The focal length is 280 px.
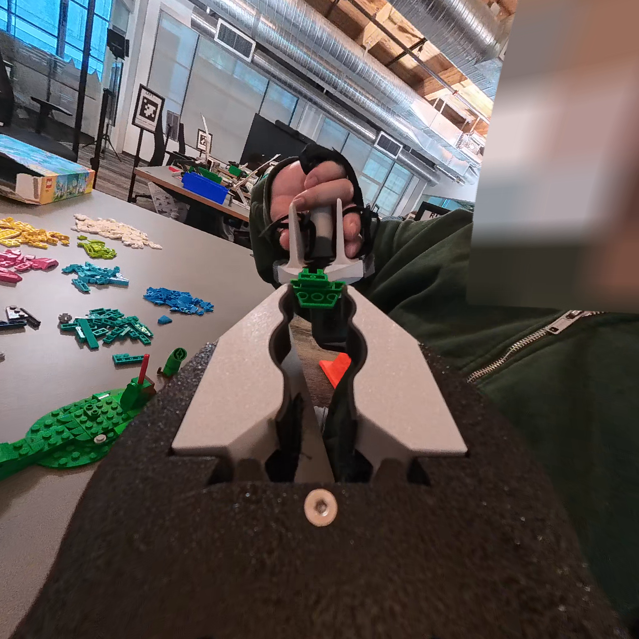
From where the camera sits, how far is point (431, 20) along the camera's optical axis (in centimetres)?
229.4

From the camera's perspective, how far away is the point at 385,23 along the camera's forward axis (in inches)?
140.67

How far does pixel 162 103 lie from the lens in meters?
2.356

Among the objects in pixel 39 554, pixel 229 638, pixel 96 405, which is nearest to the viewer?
pixel 229 638

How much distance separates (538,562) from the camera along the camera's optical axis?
0.047m

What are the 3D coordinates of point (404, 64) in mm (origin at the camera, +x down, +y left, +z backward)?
(-4030, -1327, -4302)

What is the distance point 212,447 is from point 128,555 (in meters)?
0.022

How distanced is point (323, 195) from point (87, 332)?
0.315 m

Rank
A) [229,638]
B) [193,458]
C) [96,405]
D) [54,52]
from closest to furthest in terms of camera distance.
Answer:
[229,638] < [193,458] < [96,405] < [54,52]

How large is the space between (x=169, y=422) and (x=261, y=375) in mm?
26

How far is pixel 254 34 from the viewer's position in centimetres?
419.2

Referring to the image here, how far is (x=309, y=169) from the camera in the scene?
0.233 meters

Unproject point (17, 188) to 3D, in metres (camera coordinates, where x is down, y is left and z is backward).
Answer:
(-0.258, 0.596, -0.534)

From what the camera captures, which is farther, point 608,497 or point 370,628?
point 608,497

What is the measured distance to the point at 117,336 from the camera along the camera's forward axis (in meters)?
0.347

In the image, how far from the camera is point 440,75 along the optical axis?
408.6cm

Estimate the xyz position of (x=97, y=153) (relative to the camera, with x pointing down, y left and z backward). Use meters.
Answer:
(-0.996, 1.332, -1.627)

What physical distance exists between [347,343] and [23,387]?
1.026 ft

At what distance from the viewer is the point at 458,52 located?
8.189 feet

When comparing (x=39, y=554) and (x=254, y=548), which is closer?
(x=254, y=548)

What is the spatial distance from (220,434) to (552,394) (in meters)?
0.237

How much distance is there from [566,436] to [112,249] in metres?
0.715

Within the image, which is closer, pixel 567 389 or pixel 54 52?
pixel 567 389
